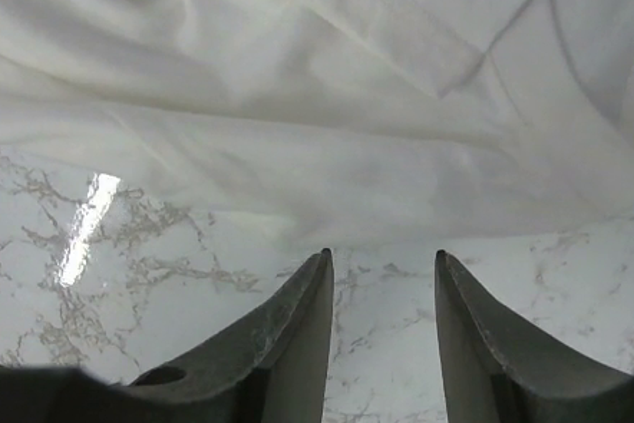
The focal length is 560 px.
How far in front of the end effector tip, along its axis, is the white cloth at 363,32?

88 millimeters

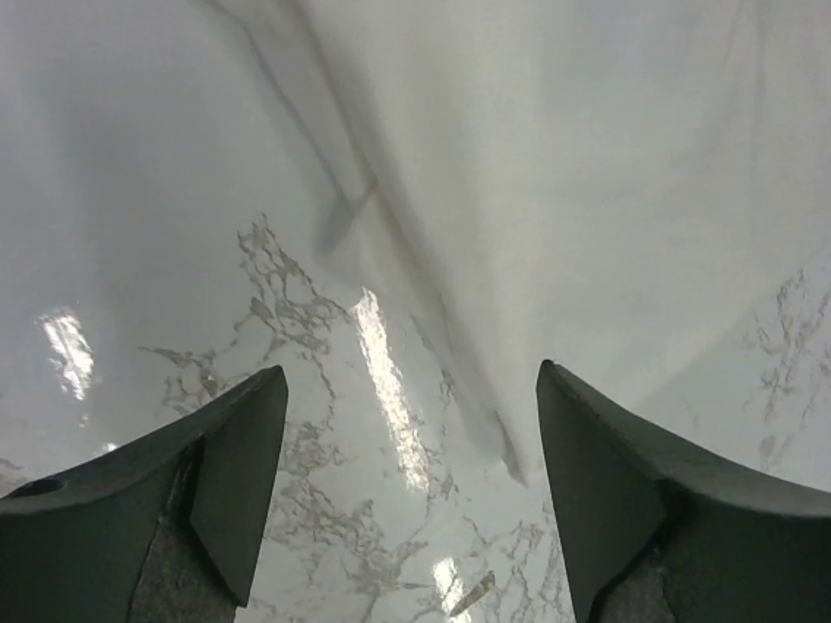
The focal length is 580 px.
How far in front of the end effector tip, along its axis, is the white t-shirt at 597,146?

121 millimeters

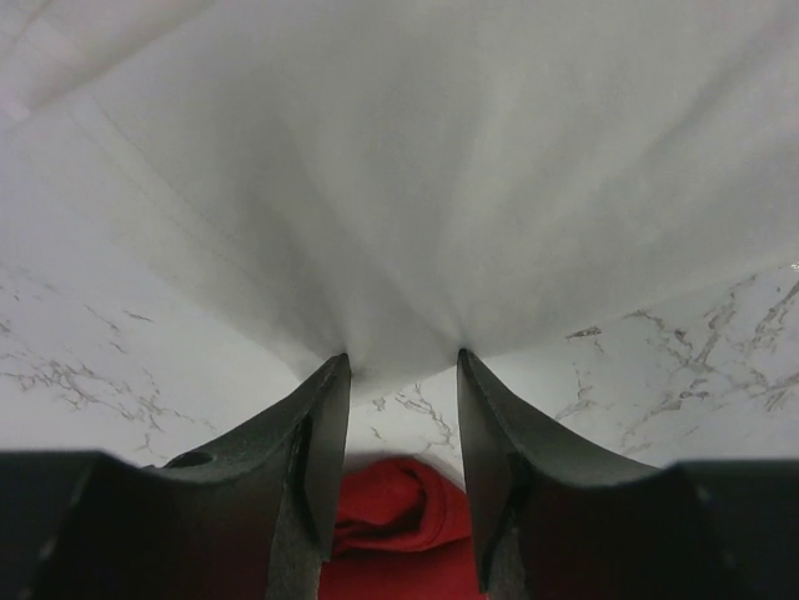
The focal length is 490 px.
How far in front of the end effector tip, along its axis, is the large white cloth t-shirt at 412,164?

15 millimeters

